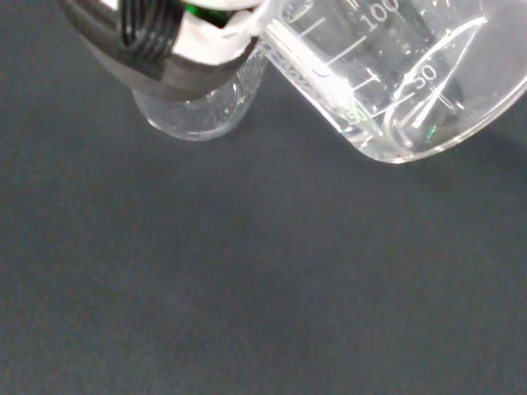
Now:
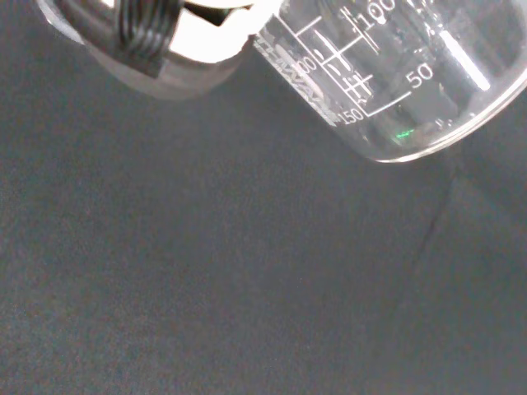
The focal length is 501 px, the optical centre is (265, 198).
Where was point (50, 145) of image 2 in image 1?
[162, 233]
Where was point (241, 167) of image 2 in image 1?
[351, 230]
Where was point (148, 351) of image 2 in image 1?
out of view
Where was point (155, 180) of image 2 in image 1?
[263, 255]
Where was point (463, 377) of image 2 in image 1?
out of view
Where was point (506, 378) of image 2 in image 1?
out of view
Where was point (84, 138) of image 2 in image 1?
[191, 223]
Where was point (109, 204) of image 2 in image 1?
[220, 284]
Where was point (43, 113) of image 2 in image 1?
[153, 205]
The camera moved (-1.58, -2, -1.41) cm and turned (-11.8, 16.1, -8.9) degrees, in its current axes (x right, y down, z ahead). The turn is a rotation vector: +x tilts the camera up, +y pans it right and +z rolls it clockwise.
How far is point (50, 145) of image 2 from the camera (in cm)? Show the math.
Same point in image 1: (162, 233)
Lens distortion: small
Corrected for the turn = (162, 233) rotated by (11.8, -16.1, 8.9) degrees = (3, 97)
Parallax in y = 97 − 145 = -48 px
Pixels from centre = 97 − 198 = -101 px
Depth = (focal length × move down − pixels from centre × move ahead) / parallax = (501 × (-2) − (-101) × (-1.41)) / (-48) = (-1002 − 142.41) / (-48) = -1144.41 / (-48) = 23.8 cm
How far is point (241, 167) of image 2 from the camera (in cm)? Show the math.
Same point in image 1: (351, 230)
Lens distortion: small
Corrected for the turn = (351, 230) rotated by (11.8, -16.1, 8.9) degrees = (211, 128)
Parallax in y = 128 − 167 = -39 px
Pixels from centre = 128 − 198 = -70 px
Depth = (focal length × move down − pixels from centre × move ahead) / parallax = (501 × (-2) − (-70) × (-1.41)) / (-39) = (-1002 − 98.7) / (-39) = -1100.7 / (-39) = 28.2 cm
